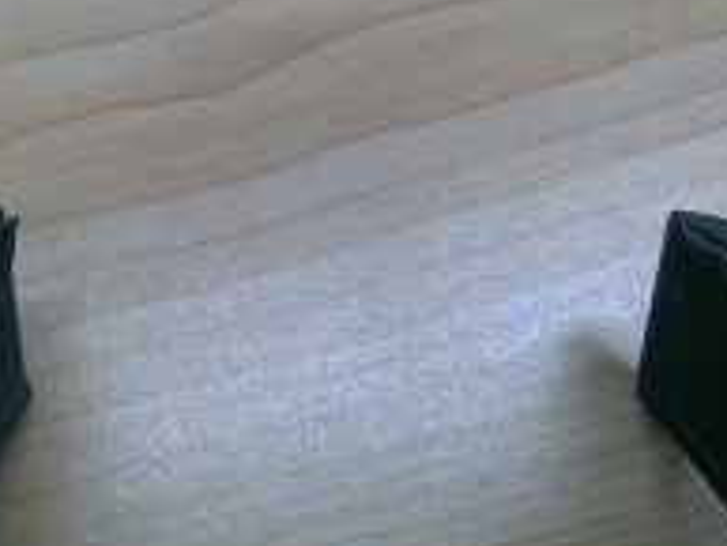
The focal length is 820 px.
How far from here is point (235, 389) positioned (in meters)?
0.102

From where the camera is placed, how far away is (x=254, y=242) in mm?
110

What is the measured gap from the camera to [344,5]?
0.130 metres

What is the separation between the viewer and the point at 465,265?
0.112m

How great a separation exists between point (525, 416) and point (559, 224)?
28 millimetres

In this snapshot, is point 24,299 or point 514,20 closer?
point 24,299

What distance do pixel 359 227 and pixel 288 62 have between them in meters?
0.030

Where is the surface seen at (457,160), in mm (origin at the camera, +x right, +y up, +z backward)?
(13, 16, -119)

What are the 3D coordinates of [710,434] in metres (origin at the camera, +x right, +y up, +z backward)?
(0.032, -0.015, -0.081)

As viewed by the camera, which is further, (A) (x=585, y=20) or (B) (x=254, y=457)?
(A) (x=585, y=20)

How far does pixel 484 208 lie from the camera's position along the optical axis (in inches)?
4.57

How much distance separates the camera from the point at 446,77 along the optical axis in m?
0.125

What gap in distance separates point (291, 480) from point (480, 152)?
5.4cm

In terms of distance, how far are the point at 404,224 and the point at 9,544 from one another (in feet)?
0.211

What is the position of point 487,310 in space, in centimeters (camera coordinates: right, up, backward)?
(1.6, -0.5, -11.0)

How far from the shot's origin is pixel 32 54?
12.0cm

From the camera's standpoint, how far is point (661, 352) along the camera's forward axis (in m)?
0.099

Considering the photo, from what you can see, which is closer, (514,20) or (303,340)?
(303,340)

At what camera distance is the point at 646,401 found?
0.105 metres

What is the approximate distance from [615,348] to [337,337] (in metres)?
0.036
